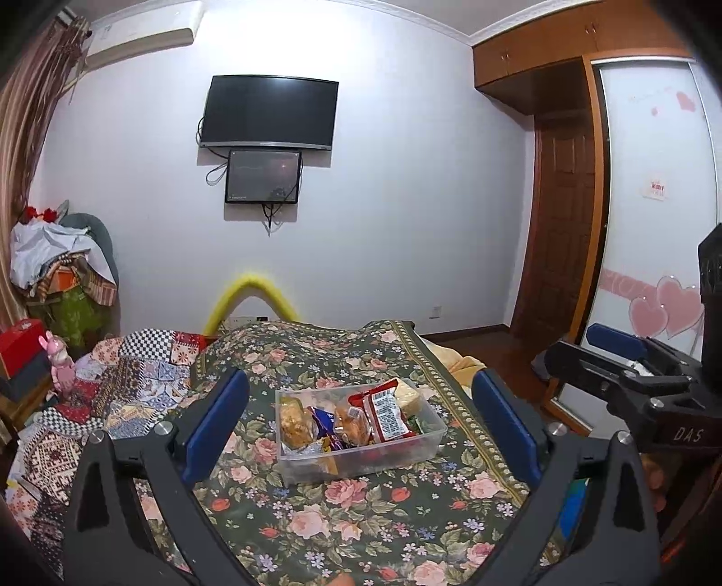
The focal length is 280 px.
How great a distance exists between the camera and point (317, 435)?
40.1cm

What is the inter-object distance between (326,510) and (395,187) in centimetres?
162.4

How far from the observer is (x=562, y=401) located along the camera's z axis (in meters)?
1.11

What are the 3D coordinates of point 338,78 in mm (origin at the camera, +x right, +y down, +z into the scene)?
(-137, -1248, 1268)

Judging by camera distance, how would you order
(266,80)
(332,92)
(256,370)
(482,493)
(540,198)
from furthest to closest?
1. (540,198)
2. (332,92)
3. (266,80)
4. (256,370)
5. (482,493)

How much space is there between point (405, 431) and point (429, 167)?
1662 mm

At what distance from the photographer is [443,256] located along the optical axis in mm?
1866

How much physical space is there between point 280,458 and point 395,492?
0.17 metres

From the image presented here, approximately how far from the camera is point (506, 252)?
2.08 metres

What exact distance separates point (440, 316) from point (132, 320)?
211.9 centimetres

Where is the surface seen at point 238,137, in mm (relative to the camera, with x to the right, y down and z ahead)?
(-629, -782, 1154)

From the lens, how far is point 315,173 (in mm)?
1418

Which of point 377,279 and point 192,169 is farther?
point 377,279

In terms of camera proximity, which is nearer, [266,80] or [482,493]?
[482,493]

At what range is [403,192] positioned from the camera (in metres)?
1.62

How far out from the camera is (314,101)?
1.22 metres

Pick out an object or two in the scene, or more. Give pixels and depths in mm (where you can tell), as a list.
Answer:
- clear plastic box (406,455)
- floral bedspread (342,531)
- patchwork quilt (113,383)
- red packet (386,413): 385 mm
- pale block (408,395): 431 mm
- pink toy (61,365)

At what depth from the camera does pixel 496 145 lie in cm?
175.0
